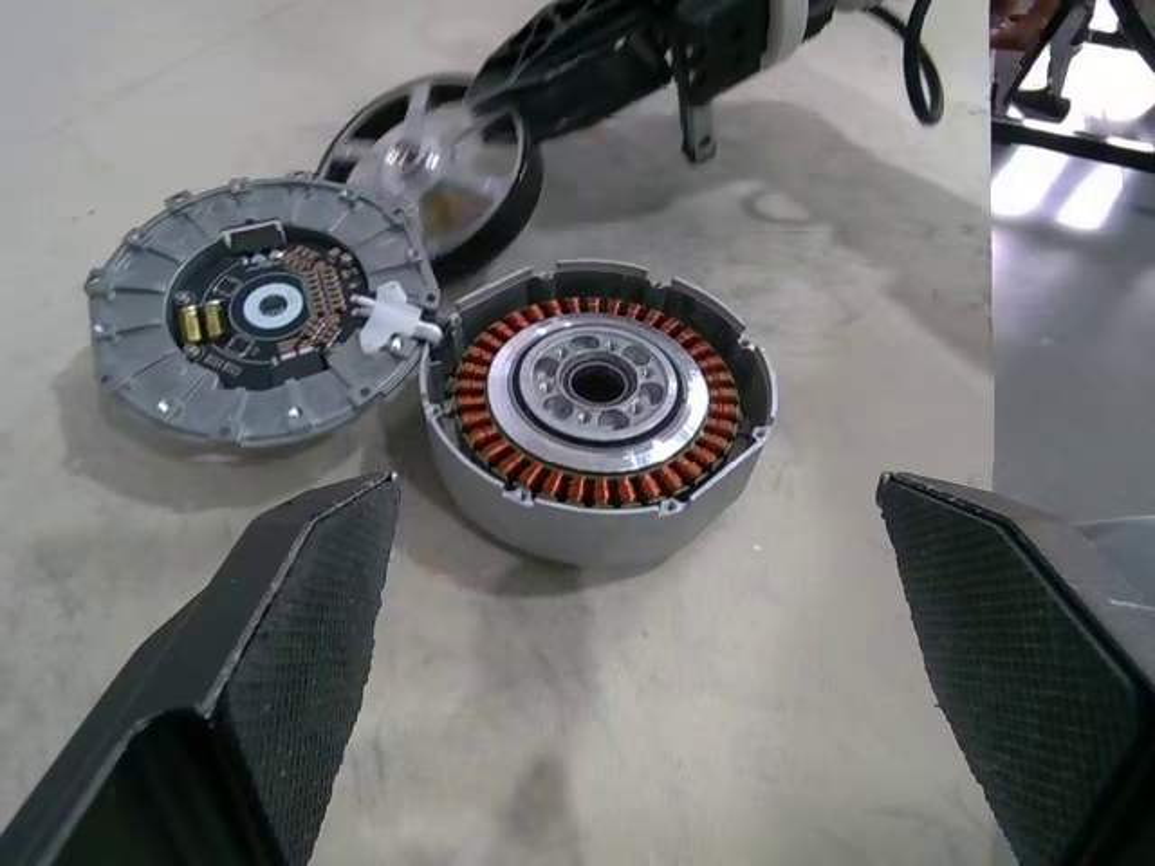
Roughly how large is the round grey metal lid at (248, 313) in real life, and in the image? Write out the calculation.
Physical size ≈ 9.2 cm
Endpoints: (90, 332), (438, 291)
Apparent size = √((438 − 90)² + (332 − 291)²) = 350 px
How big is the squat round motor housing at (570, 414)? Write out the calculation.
Physical size ≈ 9.1 cm
Endpoints: (425, 414), (775, 414)
Apparent size = 775 − 425 = 350 px
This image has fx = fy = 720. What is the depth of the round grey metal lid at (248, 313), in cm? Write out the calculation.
Depth = focal length × physical size ÷ apparent size = 720 × 9.2 ÷ 350 = 18.9 cm
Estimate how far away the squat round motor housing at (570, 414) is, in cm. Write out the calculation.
Depth = focal length × physical size ÷ apparent size = 720 × 9.1 ÷ 350 = 18.7 cm
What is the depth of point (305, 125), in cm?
32.3
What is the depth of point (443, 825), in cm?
14.6
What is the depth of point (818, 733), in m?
0.164
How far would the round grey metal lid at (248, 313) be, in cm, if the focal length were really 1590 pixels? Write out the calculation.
Depth = focal length × physical size ÷ apparent size = 1590 × 9.2 ÷ 350 = 41.8 cm
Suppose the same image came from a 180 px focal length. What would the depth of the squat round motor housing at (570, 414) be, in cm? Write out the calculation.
Depth = focal length × physical size ÷ apparent size = 180 × 9.1 ÷ 350 = 4.7 cm
